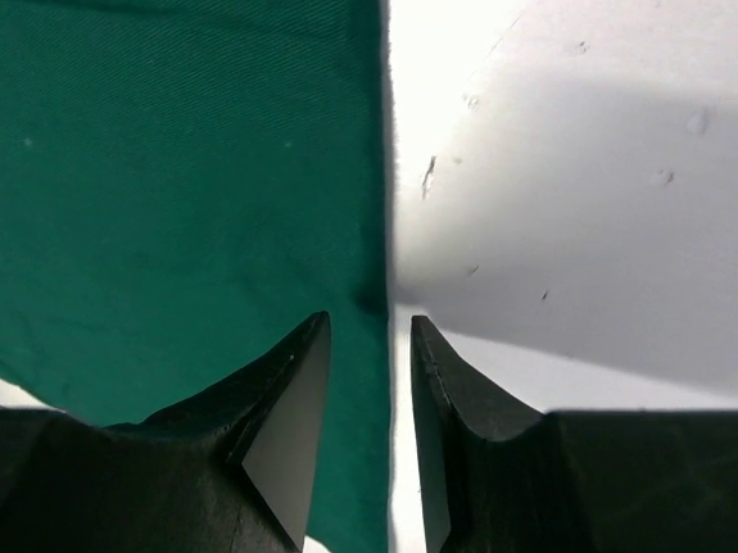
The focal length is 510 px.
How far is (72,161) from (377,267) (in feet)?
0.35

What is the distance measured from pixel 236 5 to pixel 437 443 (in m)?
0.10

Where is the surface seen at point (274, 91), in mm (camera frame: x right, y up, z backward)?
(-22, 43, -116)

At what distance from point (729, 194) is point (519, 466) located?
0.271 feet

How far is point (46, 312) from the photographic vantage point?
10.89 inches

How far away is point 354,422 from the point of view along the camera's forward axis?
213 mm

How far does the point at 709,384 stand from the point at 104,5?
0.564 ft

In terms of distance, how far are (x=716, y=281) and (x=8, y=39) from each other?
0.18m

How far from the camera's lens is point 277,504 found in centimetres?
8.9

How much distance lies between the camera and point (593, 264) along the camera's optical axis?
0.12 metres

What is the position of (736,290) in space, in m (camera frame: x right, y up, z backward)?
(0.079, -0.003, -0.105)

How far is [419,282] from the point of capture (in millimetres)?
144

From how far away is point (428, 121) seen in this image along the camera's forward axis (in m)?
0.11

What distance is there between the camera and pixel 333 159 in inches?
4.89

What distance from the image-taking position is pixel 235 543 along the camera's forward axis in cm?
7.1

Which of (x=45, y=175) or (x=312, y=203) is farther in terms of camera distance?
(x=45, y=175)

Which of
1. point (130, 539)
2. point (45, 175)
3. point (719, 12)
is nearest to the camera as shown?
point (130, 539)

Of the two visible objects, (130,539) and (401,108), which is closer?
(130,539)

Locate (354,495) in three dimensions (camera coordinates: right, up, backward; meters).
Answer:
(-0.007, -0.114, -0.265)

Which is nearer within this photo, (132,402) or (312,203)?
(312,203)

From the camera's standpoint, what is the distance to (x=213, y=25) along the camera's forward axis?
0.368 ft

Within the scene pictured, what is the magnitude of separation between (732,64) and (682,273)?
0.150ft

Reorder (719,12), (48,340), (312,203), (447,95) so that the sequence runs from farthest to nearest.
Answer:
(48,340) → (312,203) → (447,95) → (719,12)
